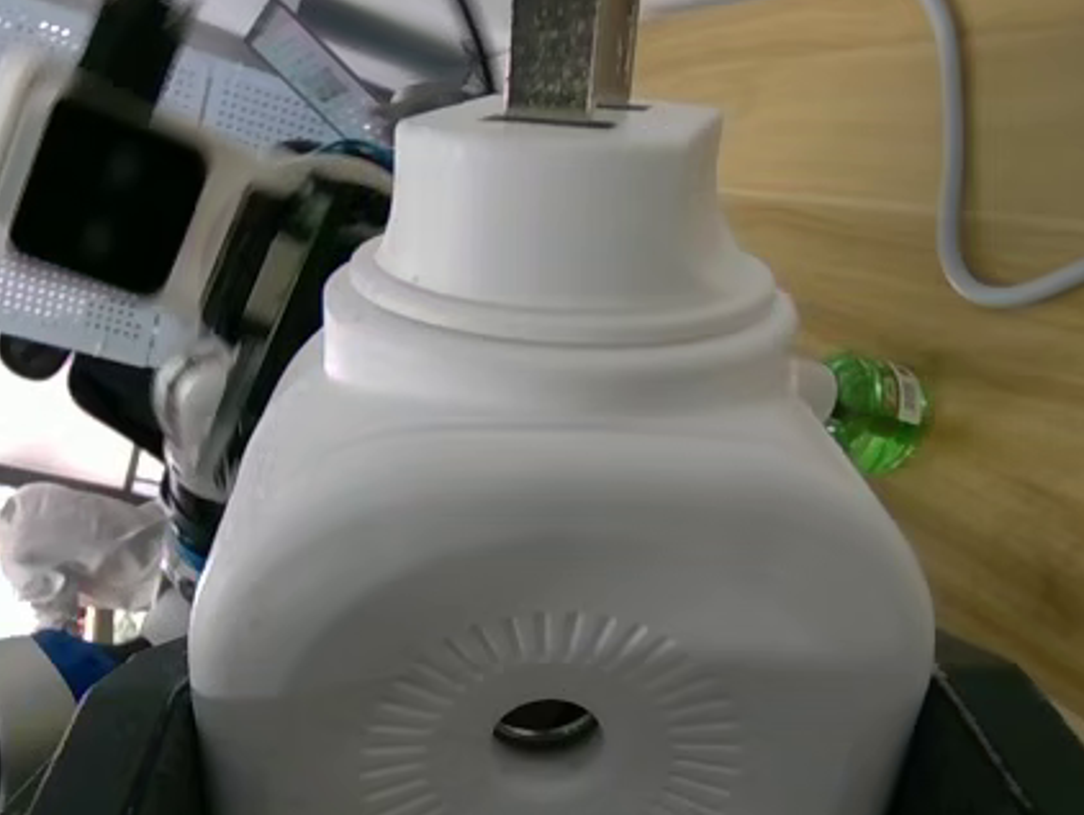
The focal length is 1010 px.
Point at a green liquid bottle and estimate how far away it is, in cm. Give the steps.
Location: (879, 422)
Opposite edges: (877, 359), (882, 475)
Span in pixels = √((882 - 877)² + (475 - 359)²) = 116 px
Physical span ≈ 4.4 cm
Depth = focal length · physical span / span in pixels = 1010 · 4.4 / 116 = 38.3 cm
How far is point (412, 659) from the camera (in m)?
0.074
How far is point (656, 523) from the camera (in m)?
0.068
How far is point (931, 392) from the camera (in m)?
0.386
